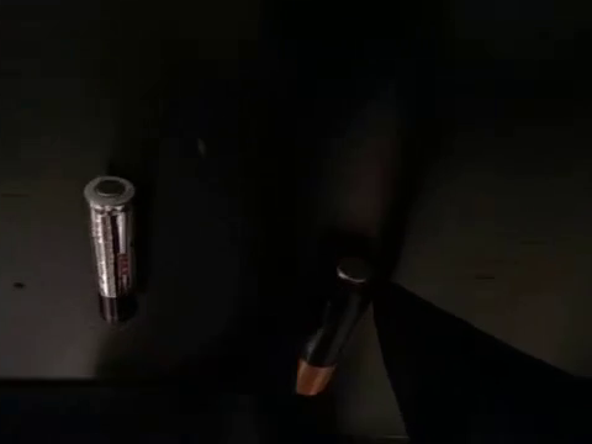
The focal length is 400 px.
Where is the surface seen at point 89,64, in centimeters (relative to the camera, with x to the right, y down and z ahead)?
(-4.1, -3.1, 7.8)

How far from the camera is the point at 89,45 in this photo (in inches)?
2.99

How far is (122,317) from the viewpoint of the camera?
0.11 meters

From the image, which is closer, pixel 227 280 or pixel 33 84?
pixel 33 84

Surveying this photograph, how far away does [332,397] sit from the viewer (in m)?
0.14

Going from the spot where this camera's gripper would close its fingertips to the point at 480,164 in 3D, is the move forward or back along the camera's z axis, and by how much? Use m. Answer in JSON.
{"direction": "back", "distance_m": 0.023}

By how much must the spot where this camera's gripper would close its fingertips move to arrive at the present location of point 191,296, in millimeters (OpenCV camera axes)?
(-42, 2, 8)

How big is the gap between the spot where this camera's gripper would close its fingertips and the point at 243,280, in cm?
2.6

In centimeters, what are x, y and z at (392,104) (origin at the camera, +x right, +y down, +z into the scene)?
(1.9, -2.4, 8.0)

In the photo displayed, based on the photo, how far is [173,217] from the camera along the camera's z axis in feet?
0.33

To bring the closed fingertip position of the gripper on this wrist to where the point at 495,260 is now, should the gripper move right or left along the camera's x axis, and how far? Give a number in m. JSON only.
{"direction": "right", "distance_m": 0.041}

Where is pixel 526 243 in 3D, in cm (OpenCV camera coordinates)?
(5.8, 0.5, 9.9)

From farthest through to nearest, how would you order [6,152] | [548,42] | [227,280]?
[227,280] → [6,152] → [548,42]

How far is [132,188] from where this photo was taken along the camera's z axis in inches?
3.56

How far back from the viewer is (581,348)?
0.12 meters

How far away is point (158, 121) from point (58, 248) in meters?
0.05

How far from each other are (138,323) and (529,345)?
123mm

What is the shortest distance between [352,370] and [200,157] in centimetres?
8.7

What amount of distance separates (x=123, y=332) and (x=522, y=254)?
121 millimetres

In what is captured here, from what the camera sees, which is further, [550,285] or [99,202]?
[550,285]

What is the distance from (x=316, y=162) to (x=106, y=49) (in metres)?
0.05

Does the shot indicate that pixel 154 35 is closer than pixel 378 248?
Yes

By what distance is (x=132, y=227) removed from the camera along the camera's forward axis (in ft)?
0.31

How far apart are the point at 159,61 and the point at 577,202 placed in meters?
0.10

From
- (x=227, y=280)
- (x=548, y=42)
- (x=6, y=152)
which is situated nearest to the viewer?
(x=548, y=42)

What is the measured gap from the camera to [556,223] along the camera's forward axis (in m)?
0.10

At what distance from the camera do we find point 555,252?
0.10 metres
